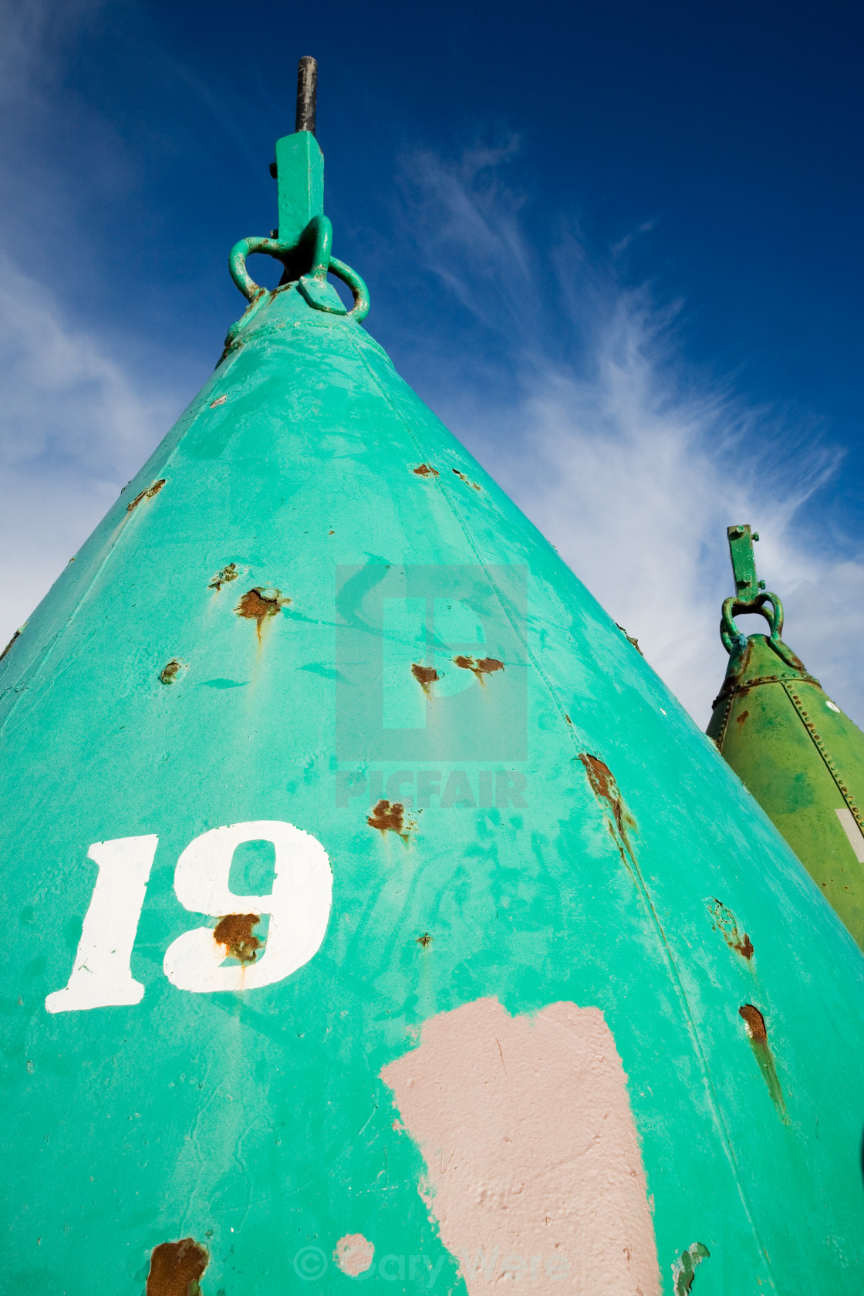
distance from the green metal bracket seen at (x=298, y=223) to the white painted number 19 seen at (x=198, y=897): 1.68 meters
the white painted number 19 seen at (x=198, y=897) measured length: 0.34 meters
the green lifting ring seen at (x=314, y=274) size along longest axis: 0.33 meters
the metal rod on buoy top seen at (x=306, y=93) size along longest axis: 0.19 meters
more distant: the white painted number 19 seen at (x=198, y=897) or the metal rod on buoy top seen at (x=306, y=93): The metal rod on buoy top
